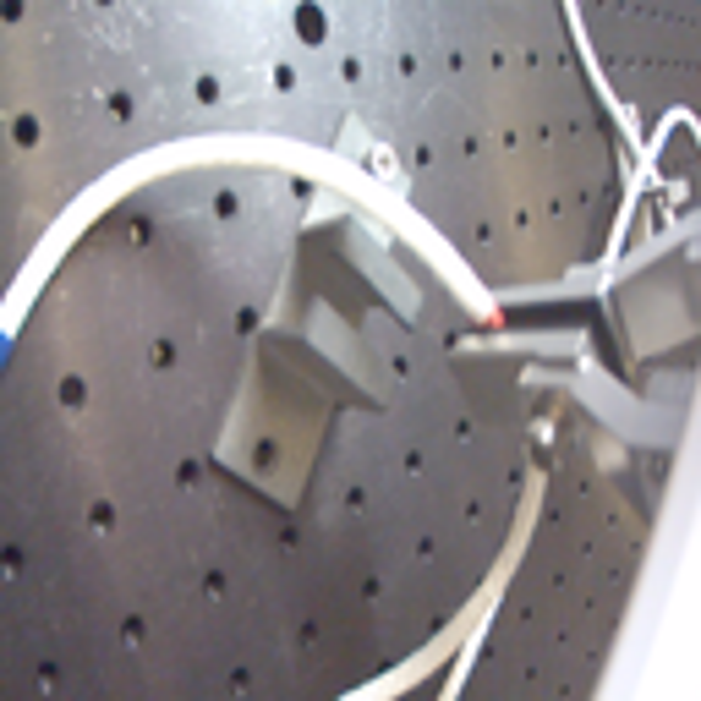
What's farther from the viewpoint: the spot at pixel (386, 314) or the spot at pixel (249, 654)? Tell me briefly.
The spot at pixel (386, 314), by depth.

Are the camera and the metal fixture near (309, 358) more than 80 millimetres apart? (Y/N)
Y

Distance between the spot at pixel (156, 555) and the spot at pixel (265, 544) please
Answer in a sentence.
They're about 32 millimetres apart.

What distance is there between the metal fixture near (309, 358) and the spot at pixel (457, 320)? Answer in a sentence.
I'd say 73 millimetres.

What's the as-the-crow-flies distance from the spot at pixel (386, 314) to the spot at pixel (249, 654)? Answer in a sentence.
It comes to 87 millimetres.

